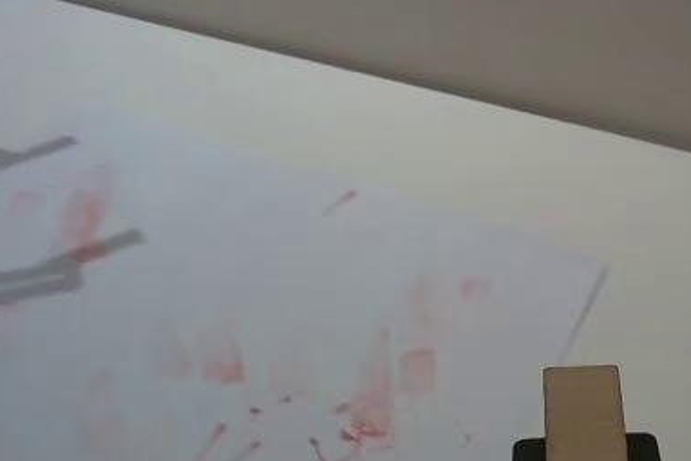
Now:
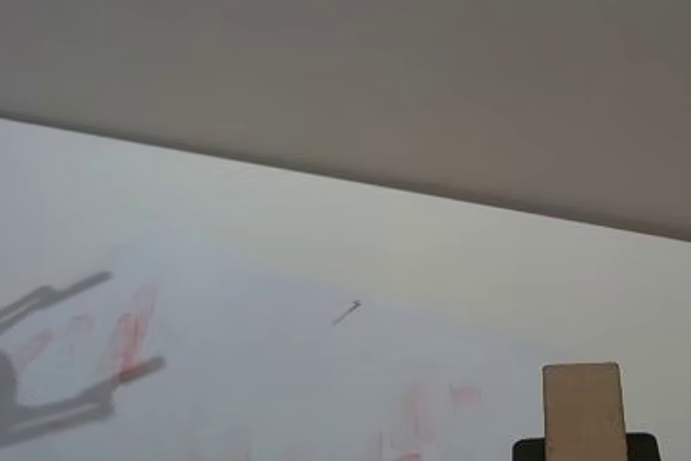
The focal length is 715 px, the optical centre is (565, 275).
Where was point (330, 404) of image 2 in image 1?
[328, 294]
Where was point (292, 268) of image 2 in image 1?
[278, 152]
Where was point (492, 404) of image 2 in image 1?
[508, 304]
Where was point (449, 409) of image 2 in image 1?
[461, 307]
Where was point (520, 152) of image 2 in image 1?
[534, 46]
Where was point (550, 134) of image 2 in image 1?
[571, 26]
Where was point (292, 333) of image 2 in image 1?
[281, 219]
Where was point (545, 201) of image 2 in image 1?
[555, 103]
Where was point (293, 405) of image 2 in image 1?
[287, 294]
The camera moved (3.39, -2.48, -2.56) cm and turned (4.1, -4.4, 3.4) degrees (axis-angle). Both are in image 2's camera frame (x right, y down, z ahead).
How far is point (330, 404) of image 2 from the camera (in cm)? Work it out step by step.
Match in image 1: (328, 294)
Lens distortion: small
With the camera's turn undone = (328, 294) rotated by (-4.1, 4.4, -3.4) degrees = (390, 357)
Shift in x = 390 - 330 = 60 px
Pixels from centre = 390 - 565 = -175 px
Depth = (focal length × move right - pixels from centre × move ahead) / shift = (715 × 3.39 - (-175) × (-2.56)) / 60 = (2423.85 - 448) / 60 = 1975.85 / 60 = 32.9 cm
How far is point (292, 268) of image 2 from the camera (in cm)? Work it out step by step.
Match in image 1: (278, 152)
Lens distortion: small
With the camera's turn undone = (278, 152) rotated by (-4.1, 4.4, -3.4) degrees = (337, 222)
Shift in y = 222 - 268 = -46 px
Pixels from centre = 222 - 275 = -53 px
Depth = (focal length × move down - pixels from centre × move ahead) / shift = (715 × (-2.48) - (-53) × (-2.56)) / (-46) = (-1773.2 - 135.68) / (-46) = -1908.88 / (-46) = 41.5 cm
